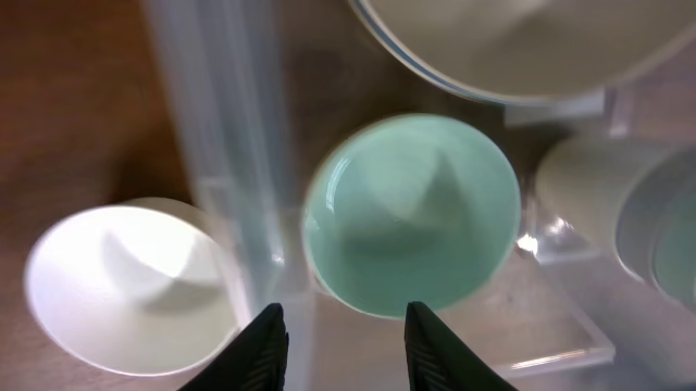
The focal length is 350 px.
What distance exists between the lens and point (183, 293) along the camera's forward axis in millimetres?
263

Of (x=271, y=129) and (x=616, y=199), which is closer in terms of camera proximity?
(x=616, y=199)

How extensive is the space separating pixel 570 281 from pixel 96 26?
38.7 centimetres

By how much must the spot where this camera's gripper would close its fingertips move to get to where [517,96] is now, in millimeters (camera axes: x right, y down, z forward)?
(78, -80, 66)

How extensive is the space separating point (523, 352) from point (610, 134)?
20.0cm

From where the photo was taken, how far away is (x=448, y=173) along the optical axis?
0.795 ft

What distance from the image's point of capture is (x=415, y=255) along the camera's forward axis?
256 mm

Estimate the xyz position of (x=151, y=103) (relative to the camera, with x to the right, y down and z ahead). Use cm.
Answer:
(-12.3, -5.8, 21.8)

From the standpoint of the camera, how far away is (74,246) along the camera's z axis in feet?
0.69

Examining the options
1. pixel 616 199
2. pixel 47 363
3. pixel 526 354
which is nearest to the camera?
pixel 616 199

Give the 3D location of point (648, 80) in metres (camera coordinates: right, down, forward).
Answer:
(0.210, -0.081, 0.246)

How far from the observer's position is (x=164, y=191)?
0.778 feet

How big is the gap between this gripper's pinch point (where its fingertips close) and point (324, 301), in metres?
0.19

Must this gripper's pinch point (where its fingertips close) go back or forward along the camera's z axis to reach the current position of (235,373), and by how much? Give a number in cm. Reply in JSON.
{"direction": "back", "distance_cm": 3.6}

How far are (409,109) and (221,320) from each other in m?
0.20

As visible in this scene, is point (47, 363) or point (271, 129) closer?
point (271, 129)

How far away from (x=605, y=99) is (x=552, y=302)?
0.557 feet

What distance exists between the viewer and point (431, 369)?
69 mm

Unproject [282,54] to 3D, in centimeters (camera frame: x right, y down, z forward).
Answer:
(-4.1, -8.7, 21.6)

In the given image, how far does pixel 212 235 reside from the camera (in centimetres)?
25.1

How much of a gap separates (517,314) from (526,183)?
0.394 ft

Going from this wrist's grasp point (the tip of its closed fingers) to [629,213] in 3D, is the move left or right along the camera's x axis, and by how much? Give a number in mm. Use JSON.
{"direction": "right", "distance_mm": 136}

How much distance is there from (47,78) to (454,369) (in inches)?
10.49

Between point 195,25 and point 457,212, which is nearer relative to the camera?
point 195,25

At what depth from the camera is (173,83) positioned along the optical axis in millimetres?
216

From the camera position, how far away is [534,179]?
0.26m

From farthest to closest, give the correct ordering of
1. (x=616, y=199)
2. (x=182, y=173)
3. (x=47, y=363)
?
(x=47, y=363) → (x=182, y=173) → (x=616, y=199)
